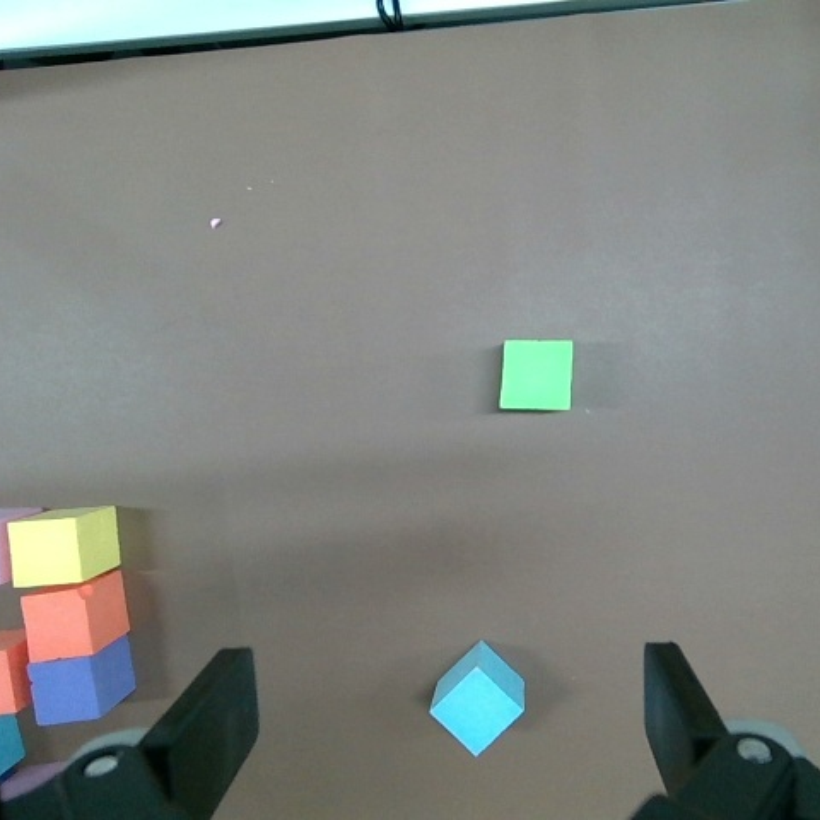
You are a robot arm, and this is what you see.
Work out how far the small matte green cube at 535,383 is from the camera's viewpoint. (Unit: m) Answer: 0.561
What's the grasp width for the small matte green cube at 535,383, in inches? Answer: 2.3
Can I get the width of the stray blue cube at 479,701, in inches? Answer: 3.1
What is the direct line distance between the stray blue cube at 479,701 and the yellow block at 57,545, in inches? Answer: 15.6
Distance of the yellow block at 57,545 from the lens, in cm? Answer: 57.8
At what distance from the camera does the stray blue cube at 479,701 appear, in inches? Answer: 22.9
